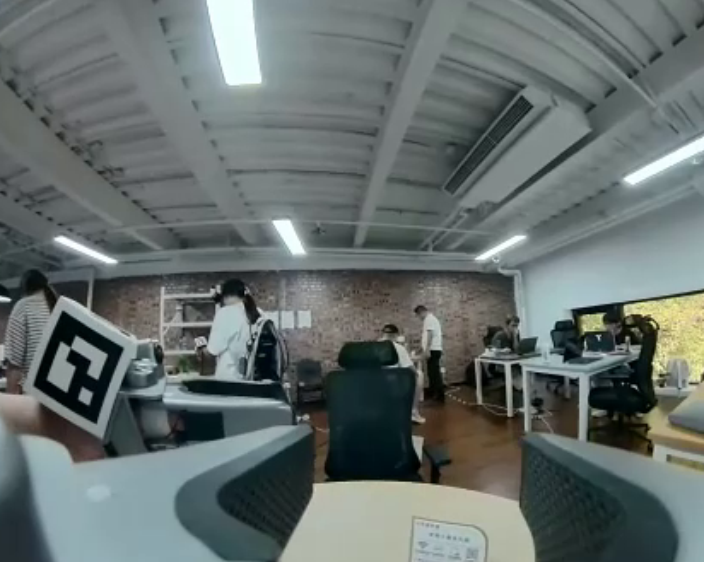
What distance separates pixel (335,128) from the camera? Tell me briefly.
217 cm or so.
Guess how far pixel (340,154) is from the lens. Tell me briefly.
252 cm or so.
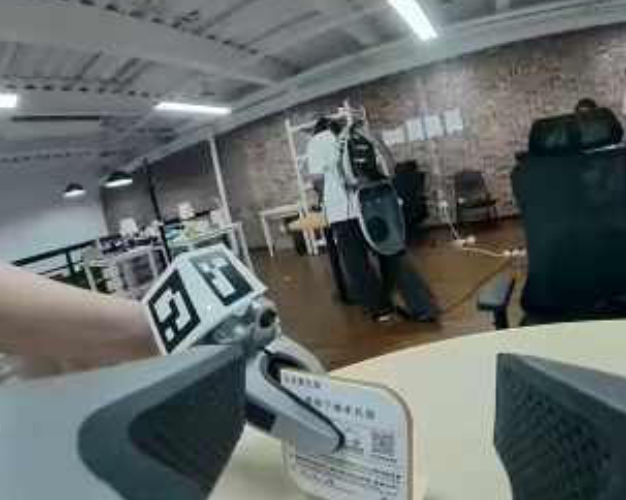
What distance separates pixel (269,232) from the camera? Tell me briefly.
518 cm or so.
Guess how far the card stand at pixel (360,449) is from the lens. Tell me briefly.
20 cm or so.
